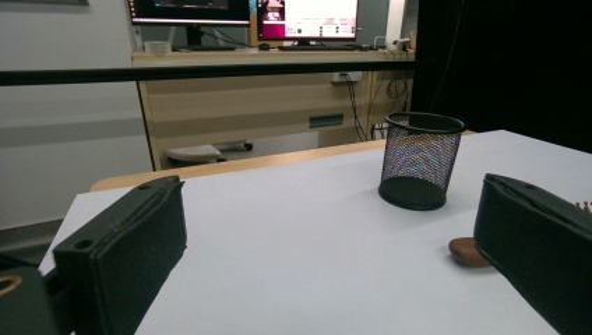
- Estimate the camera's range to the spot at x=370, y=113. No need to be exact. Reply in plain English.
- The camera is separated from the spot at x=370, y=113 by 173 cm.
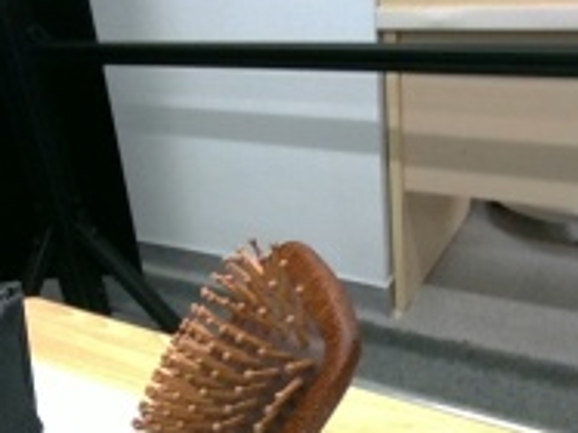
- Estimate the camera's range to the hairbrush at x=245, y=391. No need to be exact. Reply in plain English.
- The camera is separated from the hairbrush at x=245, y=391 by 21 cm.
